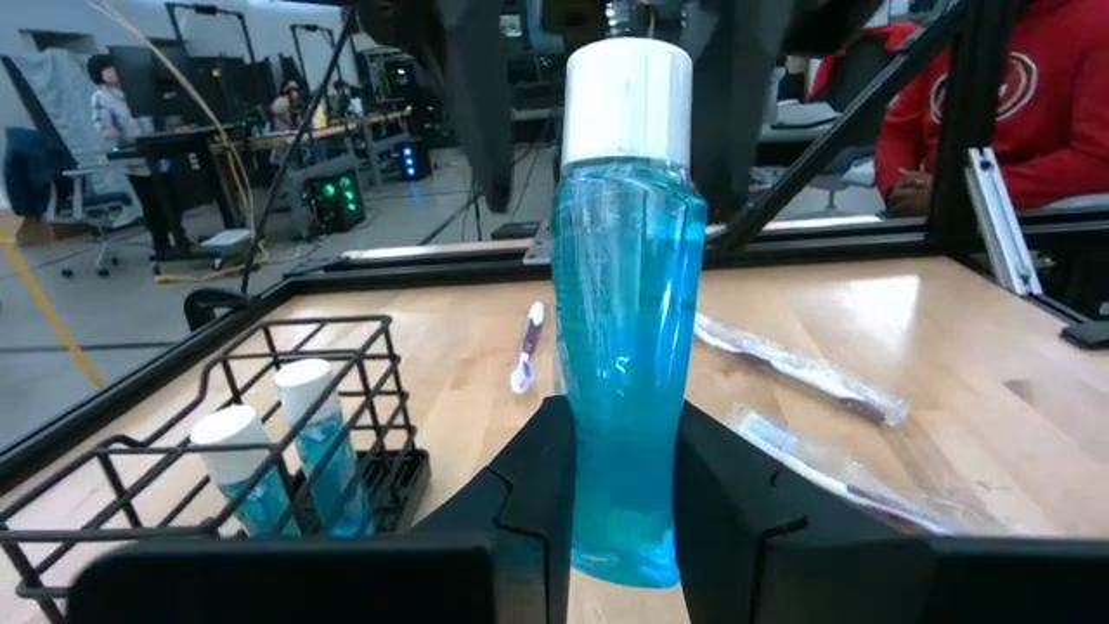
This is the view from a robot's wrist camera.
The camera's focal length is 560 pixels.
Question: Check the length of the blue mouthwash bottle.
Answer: About 0.090 meters

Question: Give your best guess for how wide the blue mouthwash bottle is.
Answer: About 0.023 meters

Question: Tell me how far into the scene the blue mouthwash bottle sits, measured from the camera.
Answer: About 0.089 meters

